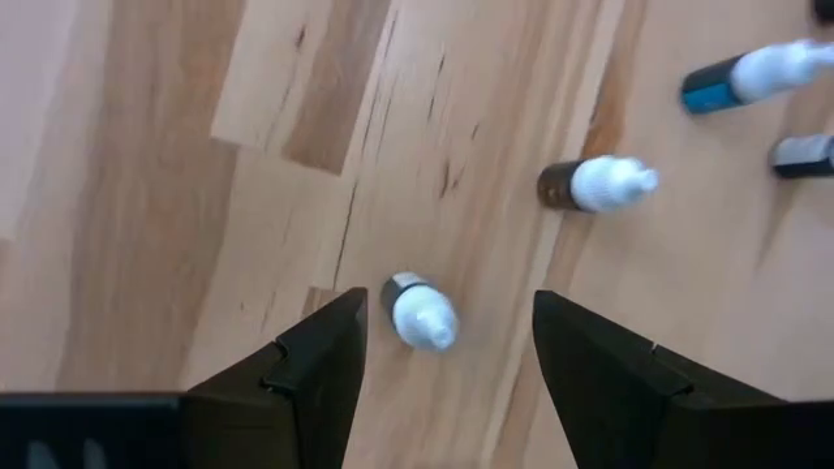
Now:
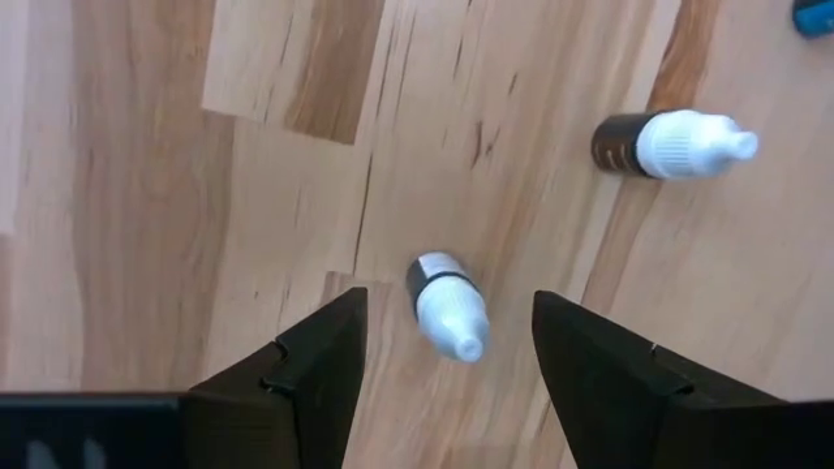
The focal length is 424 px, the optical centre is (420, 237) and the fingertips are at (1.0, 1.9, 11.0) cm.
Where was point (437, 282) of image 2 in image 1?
[413, 287]
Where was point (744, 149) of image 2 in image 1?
[649, 182]
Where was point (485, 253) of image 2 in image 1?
[450, 274]
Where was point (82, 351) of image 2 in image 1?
[63, 353]
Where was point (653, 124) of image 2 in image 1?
[584, 166]
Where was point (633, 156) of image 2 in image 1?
[569, 193]
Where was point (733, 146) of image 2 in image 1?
[641, 180]
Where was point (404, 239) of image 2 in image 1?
[381, 258]
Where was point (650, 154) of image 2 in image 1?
[582, 190]
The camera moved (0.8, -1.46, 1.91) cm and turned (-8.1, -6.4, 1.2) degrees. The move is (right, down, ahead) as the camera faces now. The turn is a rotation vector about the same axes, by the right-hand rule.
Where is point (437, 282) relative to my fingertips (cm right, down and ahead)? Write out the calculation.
In image 1: (413, 287)
Lens distortion: small
With the camera's turn undone = (413, 287) rotated by (8.1, 6.4, -1.2) degrees = (461, 226)
Shift in y = 226 - 282 = -56 px
Pixels from centre = 226 - 237 = -11 px
Depth = (focal length · move down - pixels from centre · move ahead) / shift = (424 · (-1.46) - (-11) · 1.91) / (-56) = (-619.04 - (-21.01)) / (-56) = -598.03 / (-56) = 10.7 cm
Right of the camera = (x - centre x) · depth / focal length = (437 - 420) · 10.7 / 424 = 0.4 cm
Down from the camera = (y - centre y) · depth / focal length = (282 - 237) · 10.7 / 424 = 1.1 cm
From the fingertips = (right, down, depth) - fingertips = (0.4, 1.1, 10.7) - (1.0, 1.9, 11.0) = (-0.6, -0.8, -0.3) cm
If I closed now, would that point be between the fingertips? yes
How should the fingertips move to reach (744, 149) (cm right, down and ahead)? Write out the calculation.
In image 1: (649, 182)
Lens distortion: small
With the camera's turn undone = (649, 182) rotated by (8.1, 6.4, -1.2) degrees = (721, 107)
Shift in y = 107 - 149 = -42 px
Pixels from centre = 107 - 237 = -130 px
Depth = (focal length · move down - pixels from centre · move ahead) / shift = (424 · (-1.46) - (-130) · 1.91) / (-42) = (-619.04 - (-248.3)) / (-42) = -370.74 / (-42) = 8.8 cm
Right of the camera ≈ 6.9 cm
Down from the camera ≈ -1.9 cm
From the fingertips = (right, down, depth) - fingertips = (6.9, -1.9, 8.8) - (1.0, 1.9, 11.0) = (5.9, -3.8, -2.2) cm
If I closed now, would that point be between the fingertips? no
